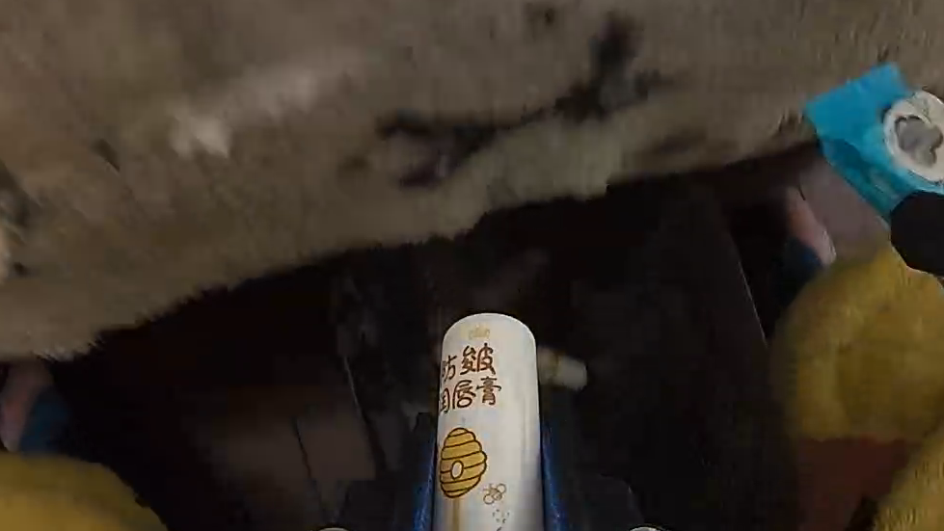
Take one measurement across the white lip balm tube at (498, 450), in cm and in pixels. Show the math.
Actual size ≈ 1.9 cm
Opposite edges: (437, 450), (540, 450)
Apparent size = 540 − 437 = 103 px
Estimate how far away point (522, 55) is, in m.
0.135
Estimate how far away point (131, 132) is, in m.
0.106
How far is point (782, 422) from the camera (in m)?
0.267
